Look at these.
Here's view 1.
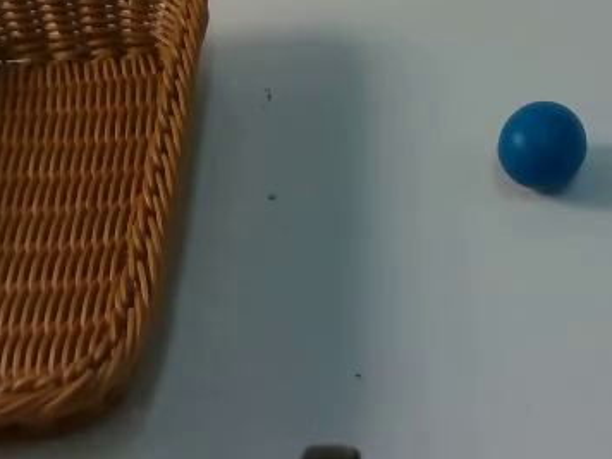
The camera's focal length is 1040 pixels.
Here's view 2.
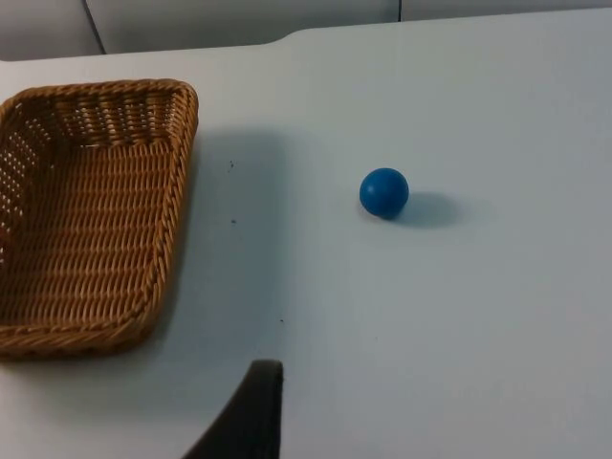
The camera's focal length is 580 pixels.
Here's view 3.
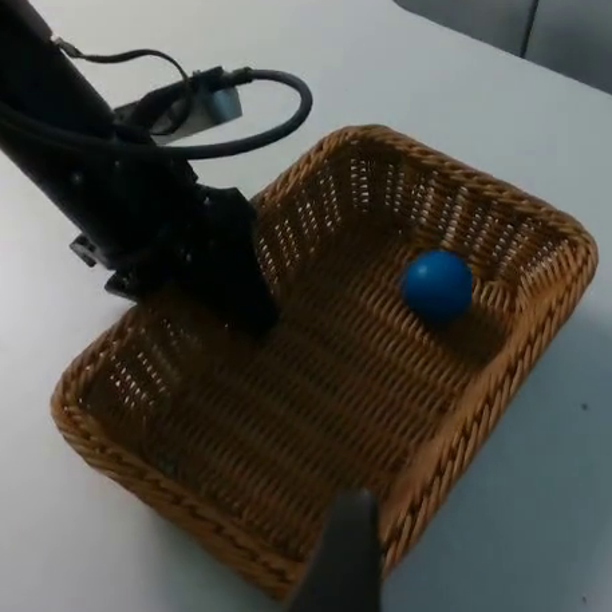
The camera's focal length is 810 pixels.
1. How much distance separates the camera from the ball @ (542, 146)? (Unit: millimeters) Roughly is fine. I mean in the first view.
485
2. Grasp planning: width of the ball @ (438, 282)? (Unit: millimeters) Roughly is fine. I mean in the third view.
44
